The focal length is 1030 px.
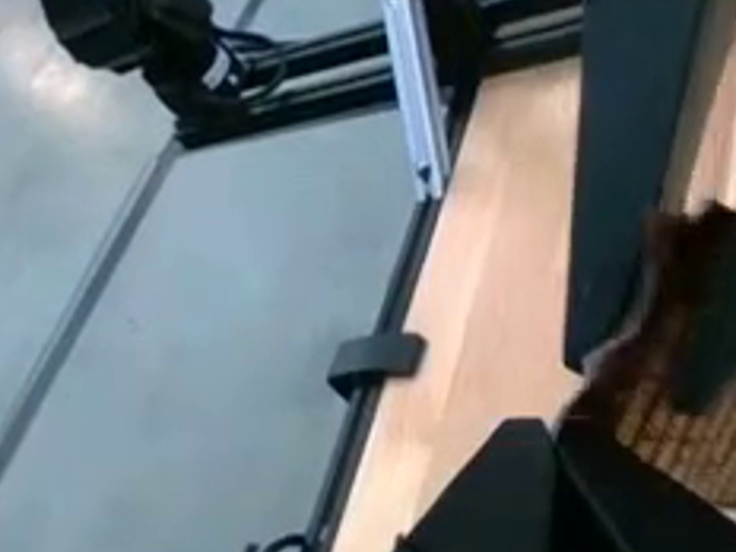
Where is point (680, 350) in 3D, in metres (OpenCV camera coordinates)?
(0.033, 0.008, 0.105)

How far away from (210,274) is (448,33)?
68.84 inches

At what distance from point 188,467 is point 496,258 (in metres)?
1.51

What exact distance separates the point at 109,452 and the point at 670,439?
2.16m

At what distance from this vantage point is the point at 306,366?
2.00m

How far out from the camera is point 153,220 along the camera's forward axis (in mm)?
2660

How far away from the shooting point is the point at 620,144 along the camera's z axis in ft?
0.34

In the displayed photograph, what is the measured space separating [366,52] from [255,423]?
1291 millimetres

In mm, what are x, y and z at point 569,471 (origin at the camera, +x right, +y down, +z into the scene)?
(18, 17, 90)

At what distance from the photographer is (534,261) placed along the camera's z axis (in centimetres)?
57.5

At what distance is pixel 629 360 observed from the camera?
0.10 meters

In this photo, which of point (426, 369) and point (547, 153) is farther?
point (547, 153)

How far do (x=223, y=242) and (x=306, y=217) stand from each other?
0.23 meters

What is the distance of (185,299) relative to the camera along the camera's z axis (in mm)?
2367

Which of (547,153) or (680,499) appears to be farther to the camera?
(547,153)

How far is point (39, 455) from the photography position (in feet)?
7.51

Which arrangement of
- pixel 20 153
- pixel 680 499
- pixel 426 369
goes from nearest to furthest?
pixel 680 499 < pixel 426 369 < pixel 20 153

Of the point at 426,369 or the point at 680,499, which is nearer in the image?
the point at 680,499

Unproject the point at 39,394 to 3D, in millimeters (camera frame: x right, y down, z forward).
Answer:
(-759, 277, 2441)

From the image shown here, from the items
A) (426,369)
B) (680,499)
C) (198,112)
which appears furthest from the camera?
(198,112)

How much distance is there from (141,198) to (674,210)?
2742mm

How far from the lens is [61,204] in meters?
2.98

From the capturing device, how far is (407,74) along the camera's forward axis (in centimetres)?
66.0
